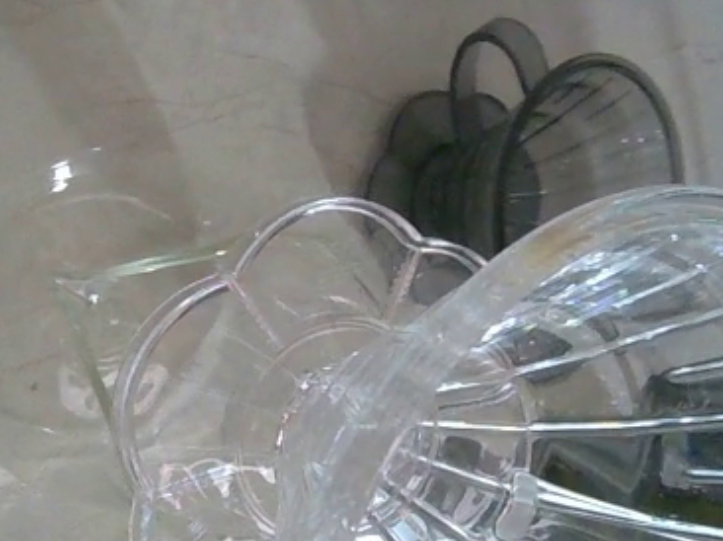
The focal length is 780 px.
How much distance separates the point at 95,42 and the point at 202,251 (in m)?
0.080

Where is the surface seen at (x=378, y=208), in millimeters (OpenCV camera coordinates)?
(6, -24, 304)

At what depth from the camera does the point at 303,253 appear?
0.293m

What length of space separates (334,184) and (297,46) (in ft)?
0.182

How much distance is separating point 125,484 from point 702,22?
39.6cm

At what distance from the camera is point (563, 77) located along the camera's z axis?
27.2cm

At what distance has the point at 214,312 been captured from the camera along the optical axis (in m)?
0.272

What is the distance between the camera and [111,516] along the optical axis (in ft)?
0.886

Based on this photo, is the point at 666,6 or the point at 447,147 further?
the point at 666,6

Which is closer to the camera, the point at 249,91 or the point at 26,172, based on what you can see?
the point at 26,172

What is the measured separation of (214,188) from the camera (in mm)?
282

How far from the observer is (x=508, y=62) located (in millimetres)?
367

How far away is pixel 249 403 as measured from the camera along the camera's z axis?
0.897ft

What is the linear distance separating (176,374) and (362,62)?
14.5 centimetres

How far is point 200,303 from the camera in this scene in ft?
0.875

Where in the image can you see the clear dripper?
[595, 443]

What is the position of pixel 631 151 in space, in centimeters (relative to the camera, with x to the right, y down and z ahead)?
(10.5, -4.7, 31.8)

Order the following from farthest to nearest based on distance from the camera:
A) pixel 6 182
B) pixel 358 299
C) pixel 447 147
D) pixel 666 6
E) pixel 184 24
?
pixel 666 6 → pixel 447 147 → pixel 358 299 → pixel 184 24 → pixel 6 182
